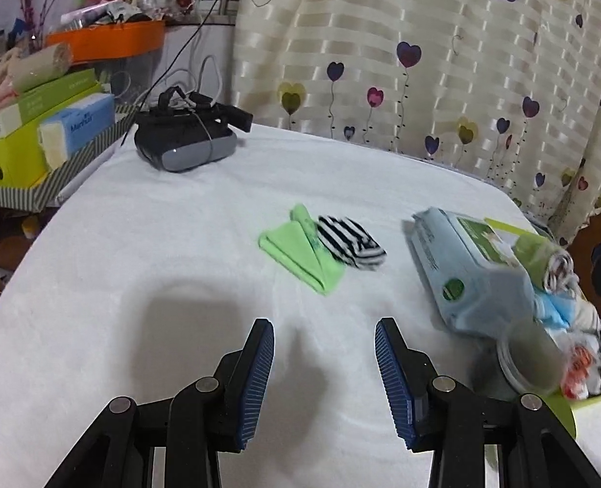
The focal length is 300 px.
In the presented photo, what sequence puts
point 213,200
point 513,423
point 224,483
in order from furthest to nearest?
point 213,200 > point 224,483 > point 513,423

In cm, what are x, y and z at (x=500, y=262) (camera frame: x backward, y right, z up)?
(-23.2, 18.2, -1.6)

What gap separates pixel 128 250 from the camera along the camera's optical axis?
26.1 cm

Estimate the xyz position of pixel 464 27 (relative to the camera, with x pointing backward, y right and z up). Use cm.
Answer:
(-47.6, 35.9, 49.6)

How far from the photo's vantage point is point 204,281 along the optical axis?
0.829 ft

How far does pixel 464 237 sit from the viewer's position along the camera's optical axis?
0.26m

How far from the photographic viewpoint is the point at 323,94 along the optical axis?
0.61 m

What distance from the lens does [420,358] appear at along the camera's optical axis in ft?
0.29

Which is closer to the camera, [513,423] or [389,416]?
[513,423]

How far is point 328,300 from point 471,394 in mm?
196

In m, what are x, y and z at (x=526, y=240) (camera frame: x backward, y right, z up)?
(-0.316, 0.296, 0.006)

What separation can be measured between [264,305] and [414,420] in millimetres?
188

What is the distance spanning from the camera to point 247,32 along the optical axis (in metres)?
0.47

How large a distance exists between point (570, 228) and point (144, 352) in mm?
1251

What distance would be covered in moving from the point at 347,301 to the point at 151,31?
70.0cm

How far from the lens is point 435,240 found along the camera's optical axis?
0.958 feet

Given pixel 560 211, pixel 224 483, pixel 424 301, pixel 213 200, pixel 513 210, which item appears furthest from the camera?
pixel 560 211

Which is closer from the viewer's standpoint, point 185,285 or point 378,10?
point 185,285

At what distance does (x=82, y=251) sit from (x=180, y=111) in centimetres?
22.5

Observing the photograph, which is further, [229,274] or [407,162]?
[407,162]

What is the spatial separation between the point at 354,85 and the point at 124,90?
0.54m

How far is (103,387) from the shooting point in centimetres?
16.2

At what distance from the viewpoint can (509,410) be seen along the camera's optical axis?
0.200 feet
